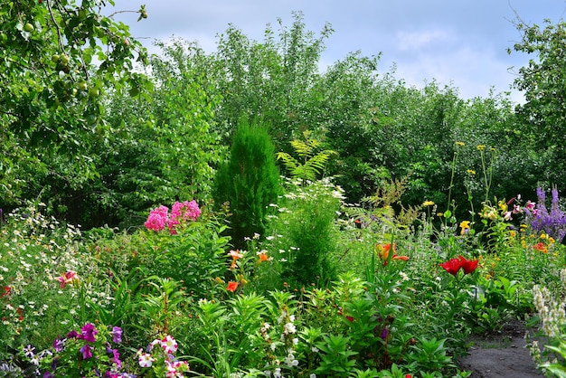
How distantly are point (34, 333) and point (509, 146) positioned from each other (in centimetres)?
1366

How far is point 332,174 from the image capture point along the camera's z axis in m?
12.4

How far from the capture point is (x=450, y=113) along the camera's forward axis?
49.0 feet

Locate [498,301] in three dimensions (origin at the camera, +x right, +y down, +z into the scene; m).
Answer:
(1.50, 0.78, 3.93)

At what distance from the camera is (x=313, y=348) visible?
3086 mm

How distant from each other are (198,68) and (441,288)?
37.1 feet

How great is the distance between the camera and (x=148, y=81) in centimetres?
380

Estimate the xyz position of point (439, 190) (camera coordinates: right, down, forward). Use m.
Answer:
(3.72, 0.03, 13.42)

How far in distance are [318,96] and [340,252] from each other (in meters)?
8.45

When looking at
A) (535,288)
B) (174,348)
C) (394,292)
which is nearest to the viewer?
(535,288)

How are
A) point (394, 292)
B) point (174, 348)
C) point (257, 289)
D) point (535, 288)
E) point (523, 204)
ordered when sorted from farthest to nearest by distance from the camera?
point (523, 204)
point (257, 289)
point (394, 292)
point (174, 348)
point (535, 288)

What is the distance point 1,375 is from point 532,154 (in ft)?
39.8

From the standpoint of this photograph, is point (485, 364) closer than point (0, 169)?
Yes

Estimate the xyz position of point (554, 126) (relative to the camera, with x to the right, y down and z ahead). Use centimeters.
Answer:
(555, -128, 1155)

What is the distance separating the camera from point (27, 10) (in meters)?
3.87

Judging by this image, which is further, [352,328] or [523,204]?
[523,204]

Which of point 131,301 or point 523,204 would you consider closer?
point 131,301

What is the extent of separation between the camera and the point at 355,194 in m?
12.6

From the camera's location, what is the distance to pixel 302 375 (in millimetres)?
3098

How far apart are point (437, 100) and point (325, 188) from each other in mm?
10617

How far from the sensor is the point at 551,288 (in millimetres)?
4066

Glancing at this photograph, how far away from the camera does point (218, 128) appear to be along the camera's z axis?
12570 mm

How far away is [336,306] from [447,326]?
70 cm
